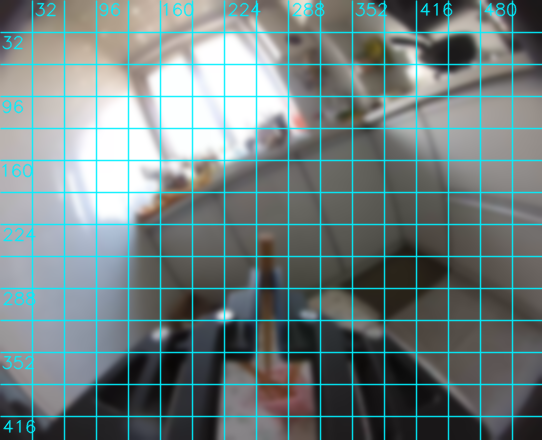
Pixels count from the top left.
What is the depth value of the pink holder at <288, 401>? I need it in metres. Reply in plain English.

Looks like 0.23 meters.

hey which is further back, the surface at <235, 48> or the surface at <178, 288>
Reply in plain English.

It's the surface at <235, 48>.

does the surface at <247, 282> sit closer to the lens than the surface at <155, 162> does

yes

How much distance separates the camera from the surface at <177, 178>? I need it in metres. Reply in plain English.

It's roughly 1.40 meters from the lens.

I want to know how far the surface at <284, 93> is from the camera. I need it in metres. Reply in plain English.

Looks like 1.36 meters.

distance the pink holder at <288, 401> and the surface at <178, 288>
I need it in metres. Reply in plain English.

About 0.89 meters.

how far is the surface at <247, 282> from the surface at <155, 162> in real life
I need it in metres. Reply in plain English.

Approximately 1.08 meters.

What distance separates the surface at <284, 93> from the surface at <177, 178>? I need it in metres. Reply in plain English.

Estimated: 1.03 meters.

